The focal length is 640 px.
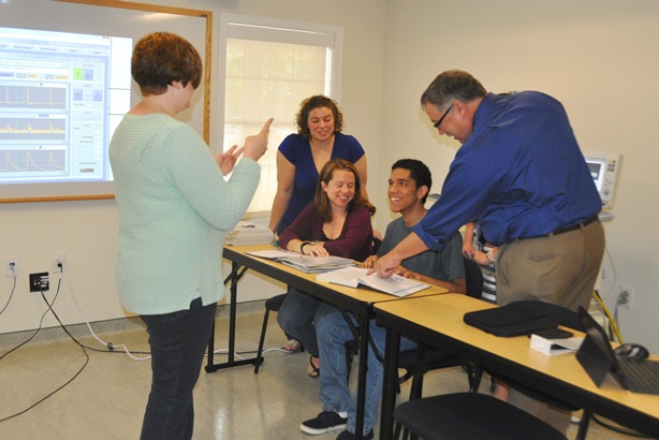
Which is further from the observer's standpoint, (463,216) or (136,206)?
(463,216)

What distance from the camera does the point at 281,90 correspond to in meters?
4.66

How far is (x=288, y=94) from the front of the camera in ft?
15.4

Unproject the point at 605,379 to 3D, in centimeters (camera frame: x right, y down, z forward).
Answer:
(69, 40, 160)

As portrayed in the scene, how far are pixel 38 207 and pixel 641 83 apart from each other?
3449mm

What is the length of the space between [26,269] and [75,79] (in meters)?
1.17

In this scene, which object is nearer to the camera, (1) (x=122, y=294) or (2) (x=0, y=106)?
(1) (x=122, y=294)

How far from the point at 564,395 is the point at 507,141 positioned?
2.95 feet

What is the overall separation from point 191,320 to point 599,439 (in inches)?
82.4

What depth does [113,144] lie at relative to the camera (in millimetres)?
1815

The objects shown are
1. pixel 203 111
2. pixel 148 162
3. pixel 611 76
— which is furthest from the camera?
pixel 203 111

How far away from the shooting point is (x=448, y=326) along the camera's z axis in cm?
200

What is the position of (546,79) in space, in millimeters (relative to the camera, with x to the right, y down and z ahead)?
(1296, -835, 3836)

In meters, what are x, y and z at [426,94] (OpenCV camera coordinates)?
(0.37, -0.47, 2.43)

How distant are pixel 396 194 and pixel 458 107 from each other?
2.50 ft

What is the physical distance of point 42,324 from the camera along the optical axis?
3.92 meters

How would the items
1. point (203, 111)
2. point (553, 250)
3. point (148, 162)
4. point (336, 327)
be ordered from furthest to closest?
point (203, 111)
point (336, 327)
point (553, 250)
point (148, 162)

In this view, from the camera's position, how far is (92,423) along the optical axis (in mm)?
2891

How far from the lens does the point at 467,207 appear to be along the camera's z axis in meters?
2.21

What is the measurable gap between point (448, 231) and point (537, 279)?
351 mm

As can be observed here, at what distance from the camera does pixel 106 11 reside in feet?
12.7

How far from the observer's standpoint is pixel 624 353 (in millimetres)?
1732
